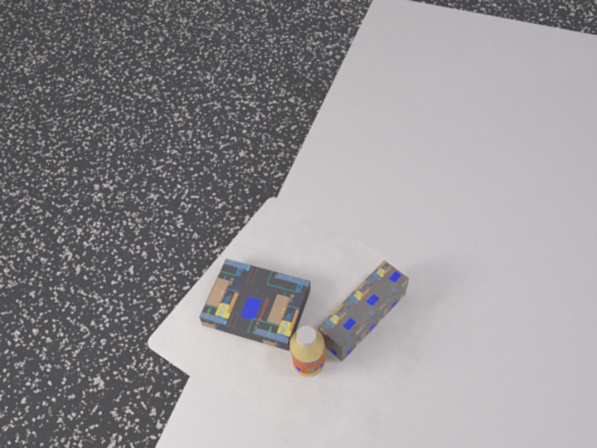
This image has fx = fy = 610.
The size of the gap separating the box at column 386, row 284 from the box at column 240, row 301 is 4.3 cm.
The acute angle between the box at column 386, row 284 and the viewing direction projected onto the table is 48°.
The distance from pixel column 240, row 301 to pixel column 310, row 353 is 17.8 cm.
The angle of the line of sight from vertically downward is 34°.
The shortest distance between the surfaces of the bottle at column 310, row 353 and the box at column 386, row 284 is 1.0 cm.
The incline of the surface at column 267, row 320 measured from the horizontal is 0°.
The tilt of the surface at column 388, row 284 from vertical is 90°.
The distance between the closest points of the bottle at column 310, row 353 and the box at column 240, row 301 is 1.1 cm.
